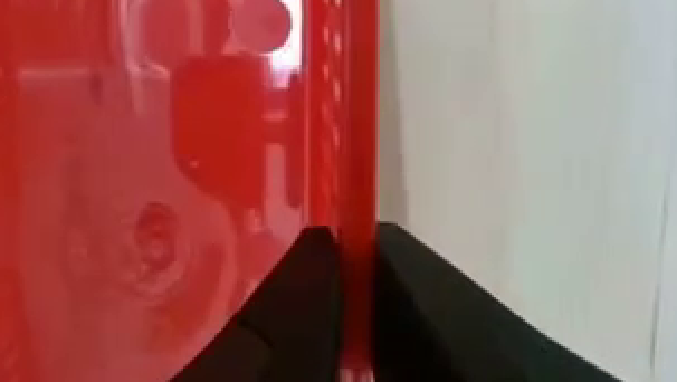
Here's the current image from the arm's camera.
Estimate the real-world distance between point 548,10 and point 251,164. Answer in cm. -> 9.9
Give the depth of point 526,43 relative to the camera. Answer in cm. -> 21.2
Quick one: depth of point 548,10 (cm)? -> 21.0
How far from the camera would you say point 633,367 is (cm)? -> 25.0
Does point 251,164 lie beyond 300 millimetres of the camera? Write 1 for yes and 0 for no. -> 0
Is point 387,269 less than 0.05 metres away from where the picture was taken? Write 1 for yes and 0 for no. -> 0
